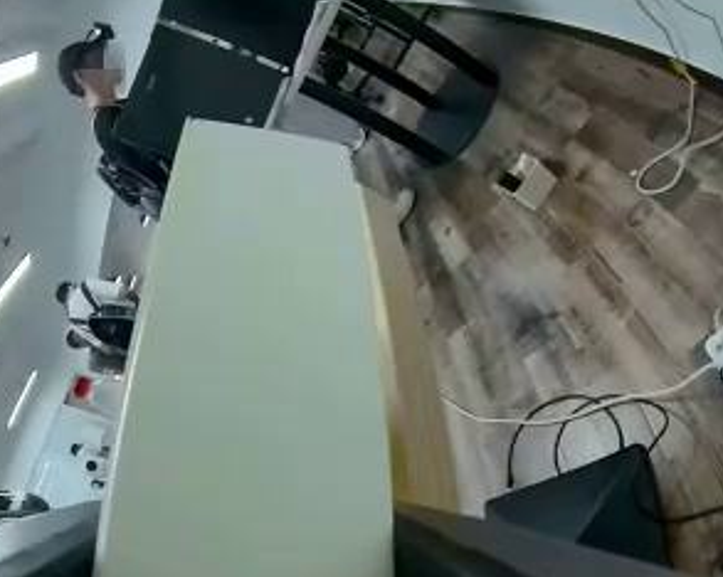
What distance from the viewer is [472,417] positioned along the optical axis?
3.382ft

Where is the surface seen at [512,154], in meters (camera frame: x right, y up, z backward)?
(0.521, 0.451, -1.265)

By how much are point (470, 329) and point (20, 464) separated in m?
7.12

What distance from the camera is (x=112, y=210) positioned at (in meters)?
4.54

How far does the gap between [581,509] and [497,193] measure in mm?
956

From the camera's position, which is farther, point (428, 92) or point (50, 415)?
point (50, 415)

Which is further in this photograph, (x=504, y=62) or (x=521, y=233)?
(x=504, y=62)

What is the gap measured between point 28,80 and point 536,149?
479.0 centimetres

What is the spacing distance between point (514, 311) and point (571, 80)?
2.496ft

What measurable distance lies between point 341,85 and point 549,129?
82.66 inches

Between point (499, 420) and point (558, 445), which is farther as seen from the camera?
point (499, 420)

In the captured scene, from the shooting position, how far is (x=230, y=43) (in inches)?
41.00

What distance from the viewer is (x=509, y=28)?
1.44 meters

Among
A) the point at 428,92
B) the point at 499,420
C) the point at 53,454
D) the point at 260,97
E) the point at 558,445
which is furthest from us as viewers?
the point at 53,454

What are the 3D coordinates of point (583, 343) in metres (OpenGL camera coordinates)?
(0.526, -0.121, -0.859)

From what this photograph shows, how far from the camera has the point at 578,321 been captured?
35.01 inches

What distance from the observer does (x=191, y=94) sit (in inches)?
40.79

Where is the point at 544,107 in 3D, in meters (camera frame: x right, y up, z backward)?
(0.621, 0.589, -1.185)

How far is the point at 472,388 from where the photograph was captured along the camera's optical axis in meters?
1.09

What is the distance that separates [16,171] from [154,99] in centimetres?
430.8

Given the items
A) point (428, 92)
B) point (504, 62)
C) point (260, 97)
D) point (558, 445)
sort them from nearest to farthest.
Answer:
point (558, 445) → point (260, 97) → point (504, 62) → point (428, 92)

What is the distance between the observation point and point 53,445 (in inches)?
165.16

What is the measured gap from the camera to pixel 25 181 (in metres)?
3.58
